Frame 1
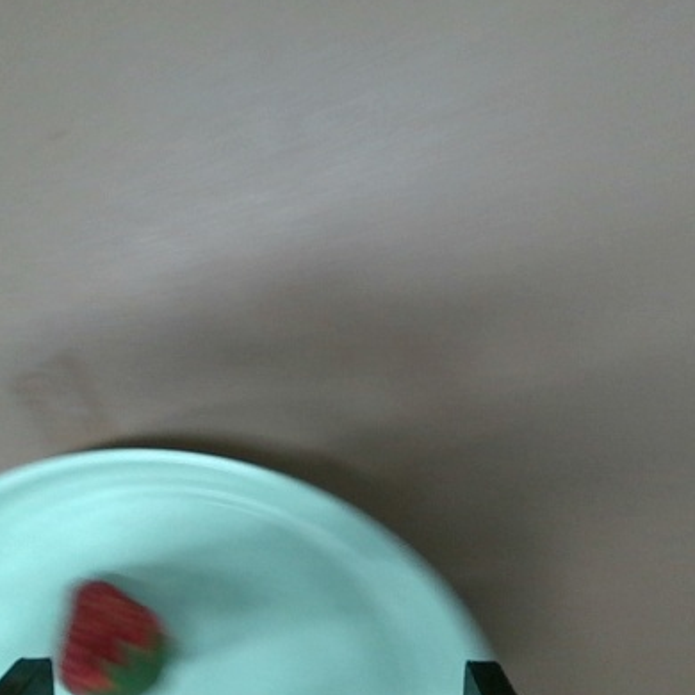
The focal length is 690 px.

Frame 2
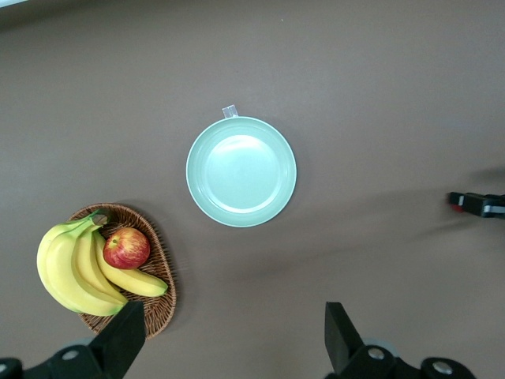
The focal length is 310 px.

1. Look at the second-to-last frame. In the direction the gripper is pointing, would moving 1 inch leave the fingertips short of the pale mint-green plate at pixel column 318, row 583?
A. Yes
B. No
A
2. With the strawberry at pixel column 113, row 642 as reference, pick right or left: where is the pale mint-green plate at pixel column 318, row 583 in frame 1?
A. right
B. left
A
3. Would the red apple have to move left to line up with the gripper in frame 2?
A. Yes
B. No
B
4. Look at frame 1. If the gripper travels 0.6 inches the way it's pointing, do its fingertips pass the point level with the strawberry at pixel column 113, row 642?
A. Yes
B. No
B
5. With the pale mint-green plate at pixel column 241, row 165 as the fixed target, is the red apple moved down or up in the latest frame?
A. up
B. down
A
